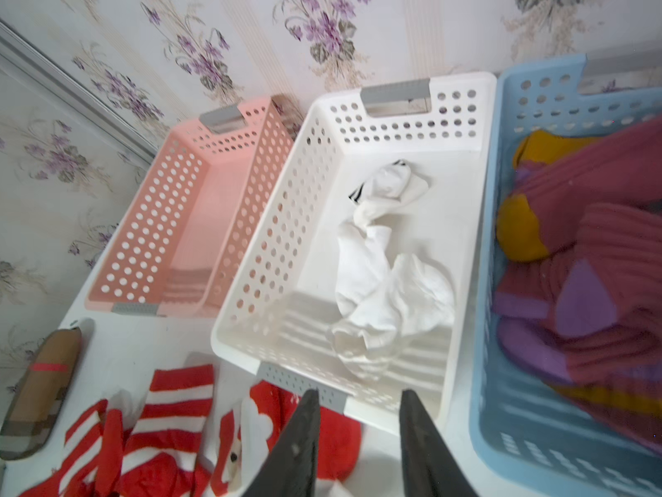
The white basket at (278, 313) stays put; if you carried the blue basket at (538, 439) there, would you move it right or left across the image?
left

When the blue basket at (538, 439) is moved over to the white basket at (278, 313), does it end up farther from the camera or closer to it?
farther

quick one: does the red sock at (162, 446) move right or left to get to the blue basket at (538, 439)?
right

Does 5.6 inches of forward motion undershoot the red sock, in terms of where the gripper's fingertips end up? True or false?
false

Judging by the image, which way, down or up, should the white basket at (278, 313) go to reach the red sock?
down

